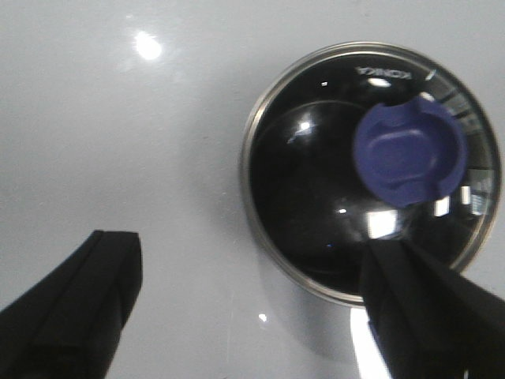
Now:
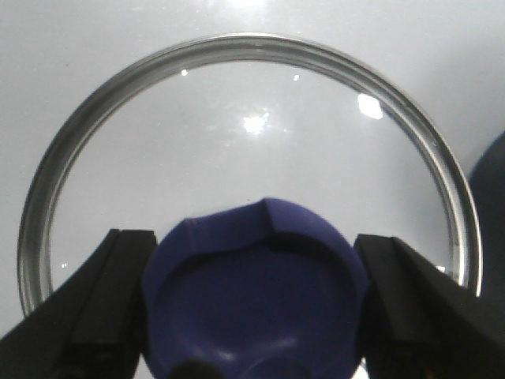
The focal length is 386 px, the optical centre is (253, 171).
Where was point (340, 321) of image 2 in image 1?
moved
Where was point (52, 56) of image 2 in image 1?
out of view
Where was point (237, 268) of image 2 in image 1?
moved
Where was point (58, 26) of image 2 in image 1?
out of view
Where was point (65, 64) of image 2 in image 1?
out of view
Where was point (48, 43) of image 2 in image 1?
out of view
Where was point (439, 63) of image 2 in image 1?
[194, 93]
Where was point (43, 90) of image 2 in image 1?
out of view
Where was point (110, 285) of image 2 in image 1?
on the gripper
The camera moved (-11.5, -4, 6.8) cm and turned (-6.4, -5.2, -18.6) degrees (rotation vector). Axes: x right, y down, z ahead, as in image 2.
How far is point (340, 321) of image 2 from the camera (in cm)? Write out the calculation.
Same point in image 1: it moved, so can't triangulate
Depth ≈ 8.9 cm
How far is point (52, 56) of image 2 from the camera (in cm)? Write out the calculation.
Same point in image 1: out of view, so can't triangulate
Depth ≈ 25.6 cm
